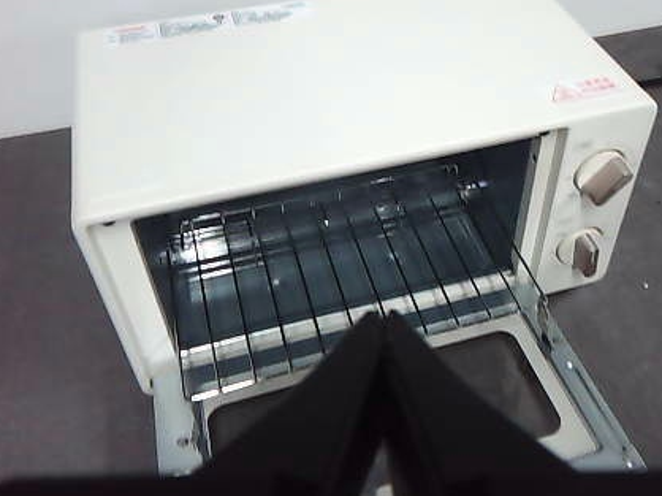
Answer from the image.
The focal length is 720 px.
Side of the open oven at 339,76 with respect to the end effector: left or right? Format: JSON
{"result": "left"}
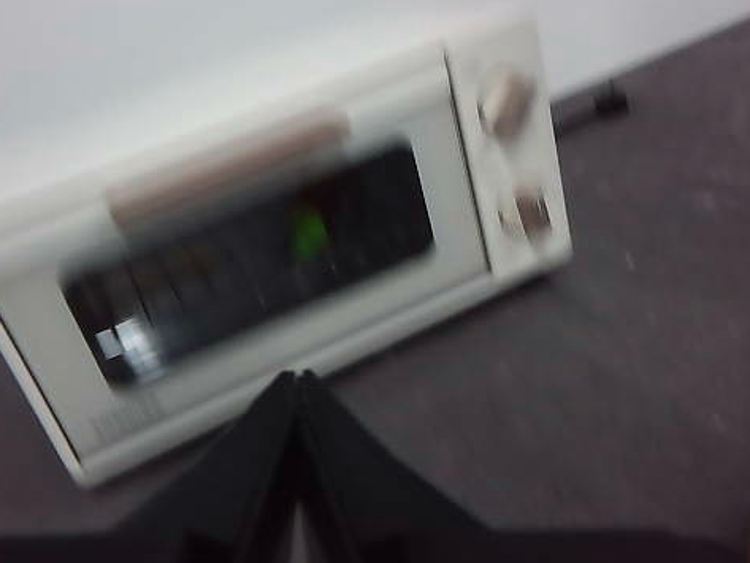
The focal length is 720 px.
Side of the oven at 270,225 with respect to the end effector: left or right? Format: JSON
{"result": "left"}
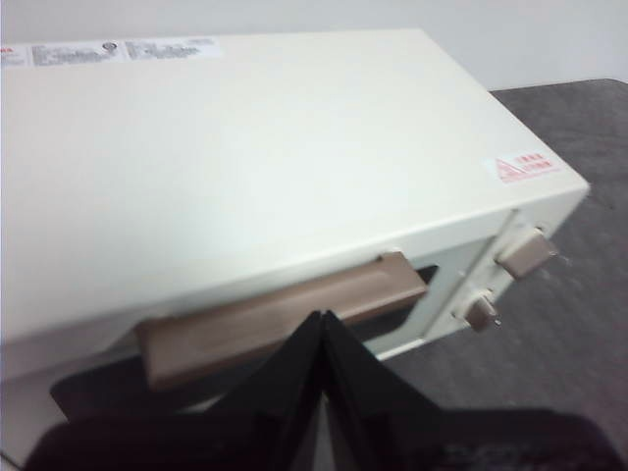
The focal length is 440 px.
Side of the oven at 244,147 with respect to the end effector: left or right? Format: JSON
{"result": "left"}
